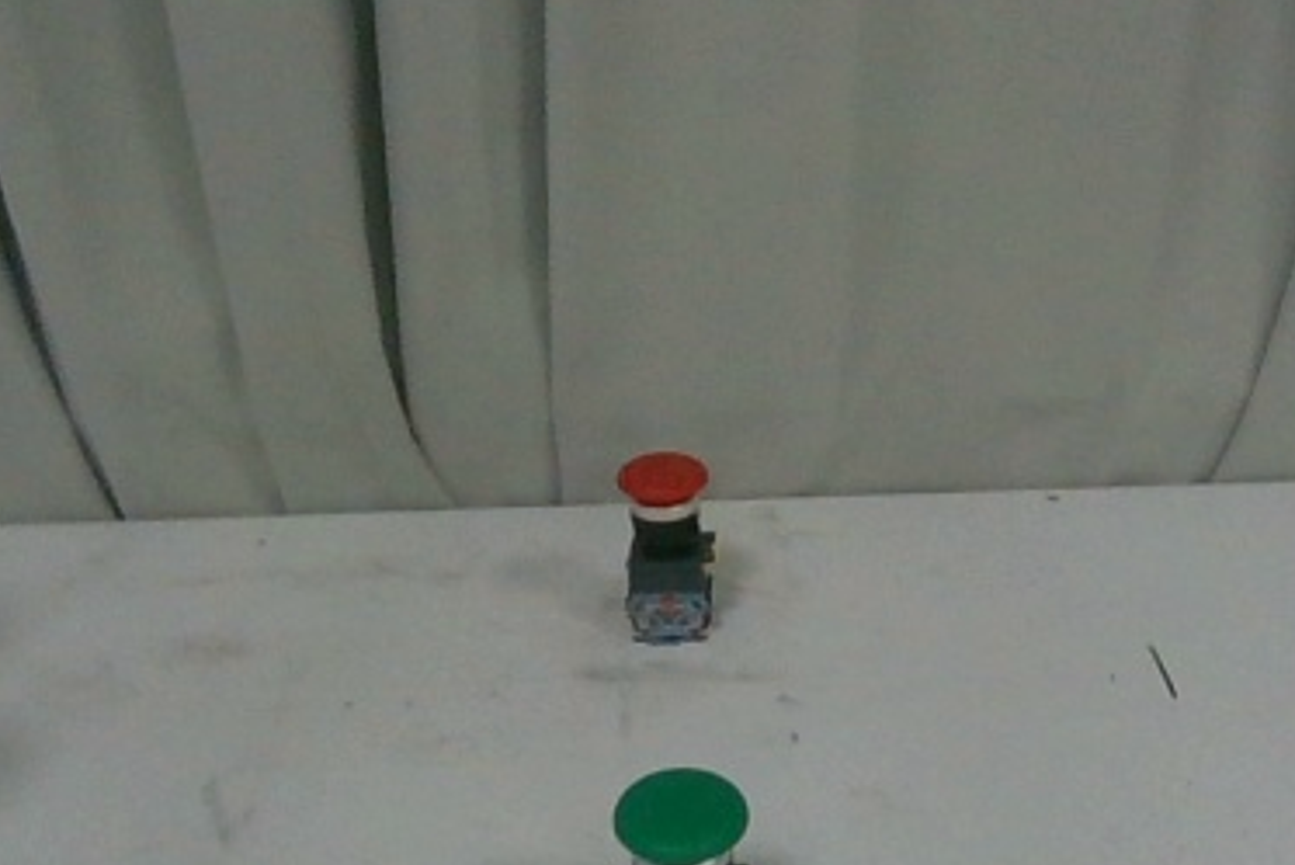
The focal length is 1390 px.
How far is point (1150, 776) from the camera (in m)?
0.514
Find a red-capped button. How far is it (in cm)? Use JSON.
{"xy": [657, 477], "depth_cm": 57.2}
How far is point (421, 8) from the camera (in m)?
0.550
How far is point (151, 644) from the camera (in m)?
0.611
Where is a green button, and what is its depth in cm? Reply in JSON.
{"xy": [682, 821], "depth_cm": 38.4}
